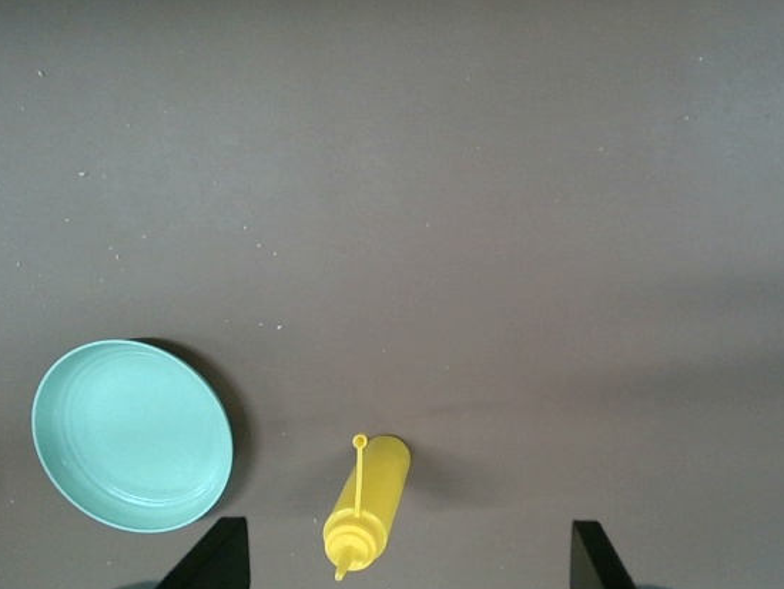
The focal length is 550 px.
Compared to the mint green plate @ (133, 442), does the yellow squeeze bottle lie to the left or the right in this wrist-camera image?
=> right
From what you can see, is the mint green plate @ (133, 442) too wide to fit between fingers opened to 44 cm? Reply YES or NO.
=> NO
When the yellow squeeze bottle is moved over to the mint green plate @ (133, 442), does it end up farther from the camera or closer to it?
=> farther
